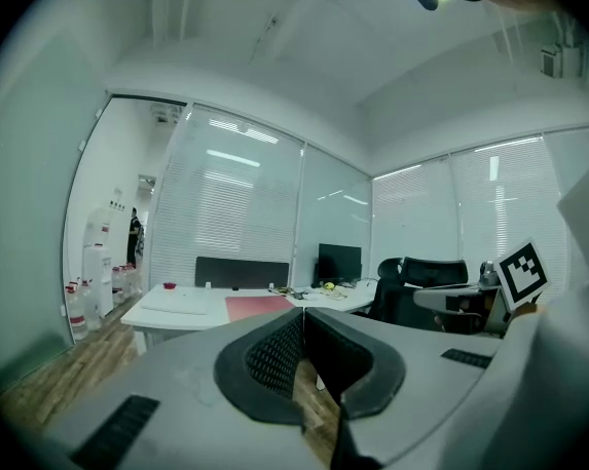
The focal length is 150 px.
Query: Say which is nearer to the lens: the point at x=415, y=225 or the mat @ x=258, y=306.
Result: the mat @ x=258, y=306
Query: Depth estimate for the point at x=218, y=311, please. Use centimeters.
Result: 74.9 cm
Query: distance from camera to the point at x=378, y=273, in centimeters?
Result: 111.6 cm
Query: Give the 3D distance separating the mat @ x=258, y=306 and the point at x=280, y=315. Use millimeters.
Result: 940 mm
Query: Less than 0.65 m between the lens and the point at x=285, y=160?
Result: no
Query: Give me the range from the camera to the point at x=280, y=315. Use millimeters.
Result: 95 mm
